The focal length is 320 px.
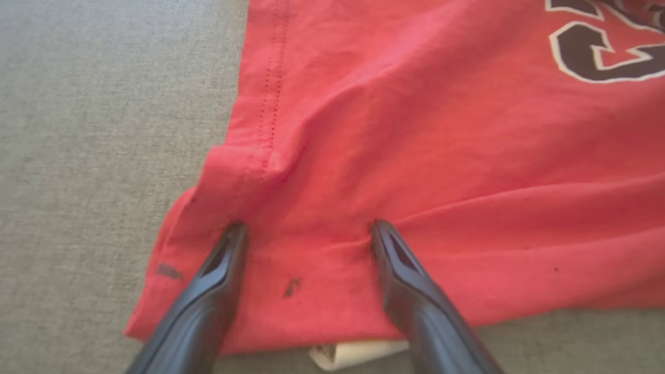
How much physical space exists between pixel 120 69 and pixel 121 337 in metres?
0.109

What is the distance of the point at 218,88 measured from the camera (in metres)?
0.124

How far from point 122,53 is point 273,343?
139 mm

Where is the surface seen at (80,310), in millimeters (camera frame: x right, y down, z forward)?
(-73, 36, 85)

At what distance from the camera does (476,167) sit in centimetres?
10.8

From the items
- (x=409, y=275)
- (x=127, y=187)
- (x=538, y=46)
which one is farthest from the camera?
(x=538, y=46)

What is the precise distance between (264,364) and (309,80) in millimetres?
96

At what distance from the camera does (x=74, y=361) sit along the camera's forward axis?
80 millimetres

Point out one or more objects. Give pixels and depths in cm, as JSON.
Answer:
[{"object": "red hem", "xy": [295, 280], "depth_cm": 9.3}, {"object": "white tag", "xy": [357, 351], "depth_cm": 8.5}]

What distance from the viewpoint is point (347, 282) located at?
9.3 centimetres

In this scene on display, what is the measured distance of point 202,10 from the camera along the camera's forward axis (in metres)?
0.151

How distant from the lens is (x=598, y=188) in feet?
0.340

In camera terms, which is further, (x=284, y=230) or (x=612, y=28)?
(x=612, y=28)

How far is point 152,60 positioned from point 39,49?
0.065m

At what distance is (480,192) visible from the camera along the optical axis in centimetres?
10.5

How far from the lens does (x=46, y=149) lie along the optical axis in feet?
0.352

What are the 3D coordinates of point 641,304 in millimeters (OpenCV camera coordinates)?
(94, 36, 99)
